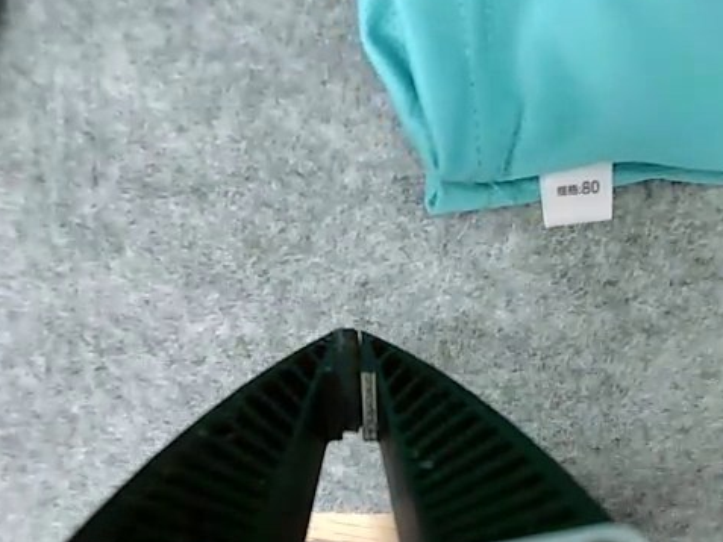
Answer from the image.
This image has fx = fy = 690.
[request] From the camera's point of view, is the spot at (416, 418) or the spot at (200, 283) farther away?
[reply] the spot at (200, 283)
[request] The spot at (581, 188) — depth? Round it.
[reply] 15 cm
[request] checking depth order, the spot at (359, 126) or the spot at (388, 432) nearer the camera?
[reply] the spot at (388, 432)
[request] Say which is nearer to the lens: the spot at (359, 324) or the spot at (182, 67).
[reply] the spot at (182, 67)
[request] Next, the distance between the spot at (200, 283) and the spot at (359, 324). Round it.
[reply] 4 cm
